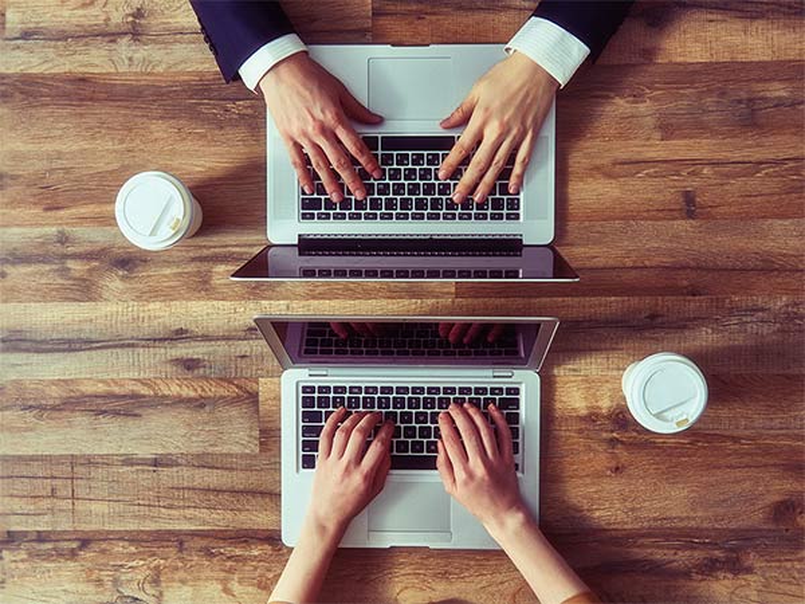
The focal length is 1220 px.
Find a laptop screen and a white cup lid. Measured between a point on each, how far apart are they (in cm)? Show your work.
Laptop screen: at (409, 341), depth ≈ 140.8 cm
White cup lid: at (667, 393), depth ≈ 140.6 cm
Difference in the image plane ≈ 30.3 cm
Depth difference = 140.8 − 140.6 = 0.2 cm
Total distance = √(difference in the image plane² + depth difference²) = √(30.3² + 0.2²) = 30.3 cm
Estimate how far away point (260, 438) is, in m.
1.50
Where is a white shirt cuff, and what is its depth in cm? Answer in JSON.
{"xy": [550, 48], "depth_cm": 141.6}
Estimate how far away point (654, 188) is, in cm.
148.0
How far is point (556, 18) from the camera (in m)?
1.41
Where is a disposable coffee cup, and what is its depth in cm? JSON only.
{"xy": [156, 211], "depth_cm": 141.2}
